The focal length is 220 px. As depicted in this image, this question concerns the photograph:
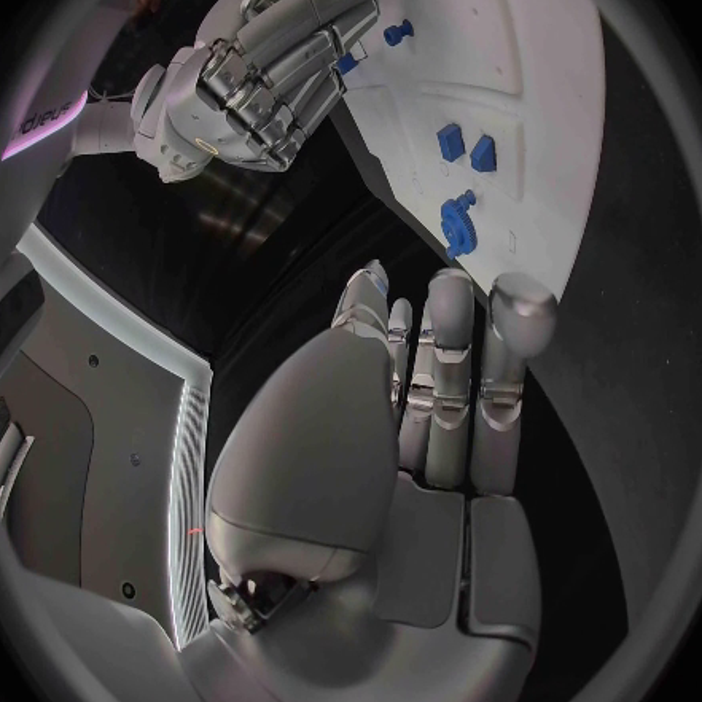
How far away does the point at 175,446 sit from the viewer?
1135mm

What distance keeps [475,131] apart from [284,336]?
38.68 inches

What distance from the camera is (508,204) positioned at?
13.4 cm

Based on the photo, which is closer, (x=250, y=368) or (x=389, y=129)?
(x=389, y=129)

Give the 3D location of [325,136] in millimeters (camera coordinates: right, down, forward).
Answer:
(-94, -649, 657)

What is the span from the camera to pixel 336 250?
94.0 cm

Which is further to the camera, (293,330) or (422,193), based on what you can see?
(293,330)

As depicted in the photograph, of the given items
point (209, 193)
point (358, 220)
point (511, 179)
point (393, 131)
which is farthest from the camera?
point (358, 220)

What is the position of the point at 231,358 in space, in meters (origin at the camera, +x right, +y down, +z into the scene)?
(-0.748, 0.042, 1.235)

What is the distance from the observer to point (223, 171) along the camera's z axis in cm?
62.1

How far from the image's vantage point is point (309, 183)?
78.9cm

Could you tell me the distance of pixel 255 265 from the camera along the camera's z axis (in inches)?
39.34

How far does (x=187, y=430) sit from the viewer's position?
3.948 ft

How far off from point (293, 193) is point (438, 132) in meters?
0.833

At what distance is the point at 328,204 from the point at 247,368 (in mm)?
803

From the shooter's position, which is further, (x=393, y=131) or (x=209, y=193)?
(x=209, y=193)

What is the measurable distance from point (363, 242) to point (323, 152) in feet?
1.124

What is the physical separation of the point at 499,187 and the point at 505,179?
0.039 ft

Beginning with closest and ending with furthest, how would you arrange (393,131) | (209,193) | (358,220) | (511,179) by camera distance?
(511,179), (393,131), (209,193), (358,220)

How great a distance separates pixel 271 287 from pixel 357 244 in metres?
0.542

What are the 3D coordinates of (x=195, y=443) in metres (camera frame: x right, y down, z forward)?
(-1.073, 0.515, 1.214)

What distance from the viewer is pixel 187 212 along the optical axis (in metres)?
0.666

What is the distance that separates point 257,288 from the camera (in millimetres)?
1112
